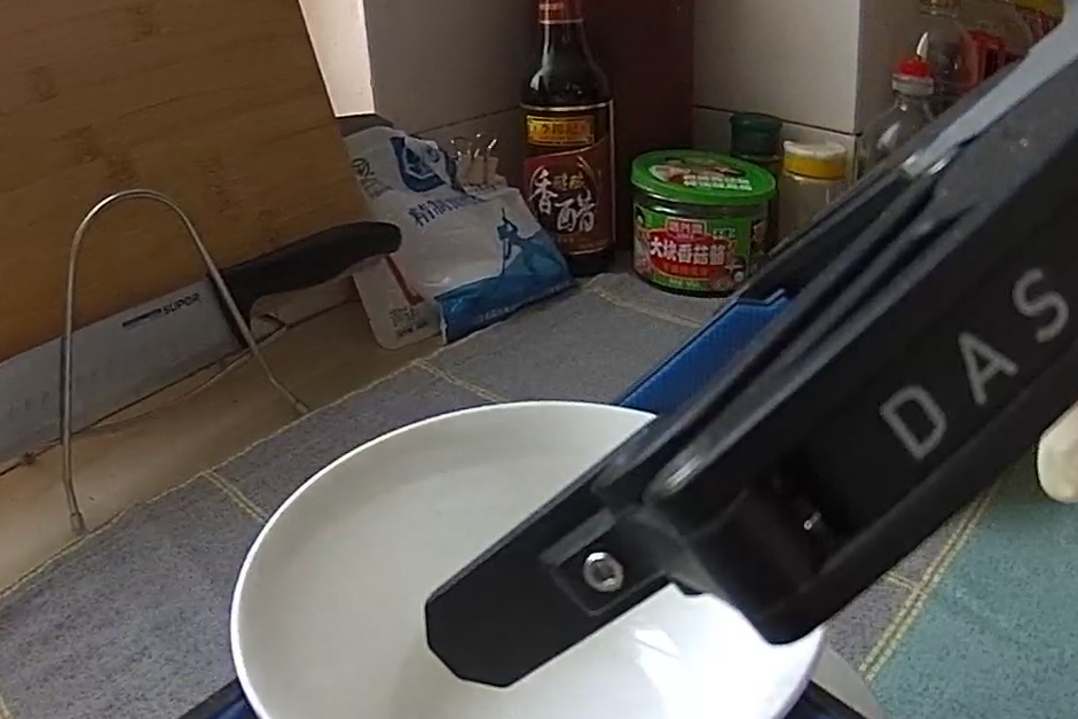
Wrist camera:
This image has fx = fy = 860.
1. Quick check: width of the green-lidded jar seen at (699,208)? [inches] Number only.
3.7
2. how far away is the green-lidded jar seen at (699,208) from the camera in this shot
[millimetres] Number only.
549
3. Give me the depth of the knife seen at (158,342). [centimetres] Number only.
41.5
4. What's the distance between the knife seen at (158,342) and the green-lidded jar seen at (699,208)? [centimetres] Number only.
35.5
